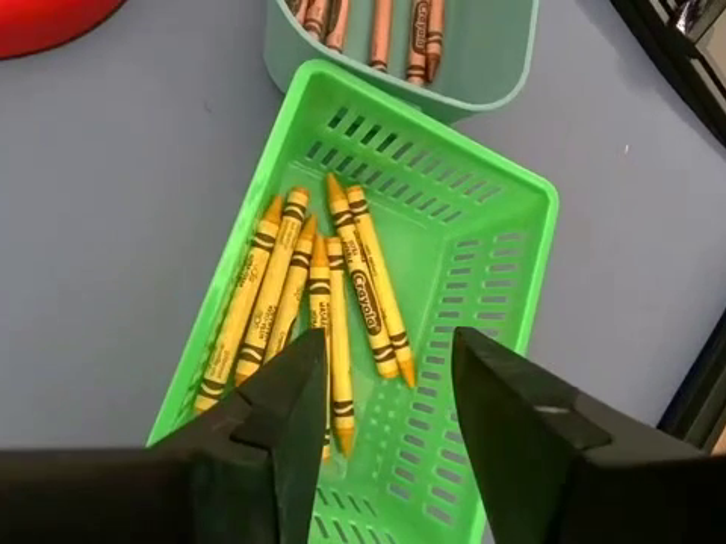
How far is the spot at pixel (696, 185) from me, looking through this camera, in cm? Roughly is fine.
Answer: About 31 centimeters from the camera.
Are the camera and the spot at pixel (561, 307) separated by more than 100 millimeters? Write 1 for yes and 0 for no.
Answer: 1
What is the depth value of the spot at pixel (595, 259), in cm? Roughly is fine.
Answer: Somewhere near 27 centimeters.
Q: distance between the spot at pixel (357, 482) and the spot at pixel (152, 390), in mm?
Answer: Around 91 millimeters, point to point.
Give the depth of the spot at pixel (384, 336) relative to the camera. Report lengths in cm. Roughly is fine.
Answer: 21 centimeters from the camera.
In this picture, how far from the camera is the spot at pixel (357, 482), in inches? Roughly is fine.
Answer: Somewhere near 8 inches.
